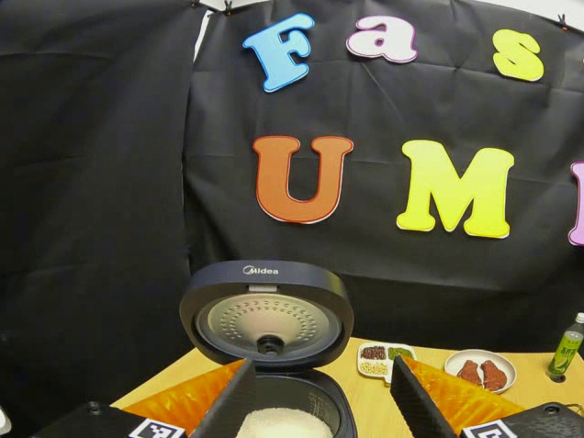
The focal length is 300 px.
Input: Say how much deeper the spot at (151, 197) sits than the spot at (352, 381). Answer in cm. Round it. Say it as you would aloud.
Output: Thirty-seven centimetres.
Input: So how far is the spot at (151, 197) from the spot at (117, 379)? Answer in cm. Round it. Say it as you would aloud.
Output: Seventy-six centimetres.
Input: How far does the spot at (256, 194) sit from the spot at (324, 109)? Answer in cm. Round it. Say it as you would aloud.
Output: Thirty-seven centimetres.
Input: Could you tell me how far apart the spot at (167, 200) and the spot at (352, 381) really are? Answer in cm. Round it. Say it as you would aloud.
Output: Eighty-four centimetres.
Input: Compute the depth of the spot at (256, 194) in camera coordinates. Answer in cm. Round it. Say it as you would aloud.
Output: Ninety-five centimetres.
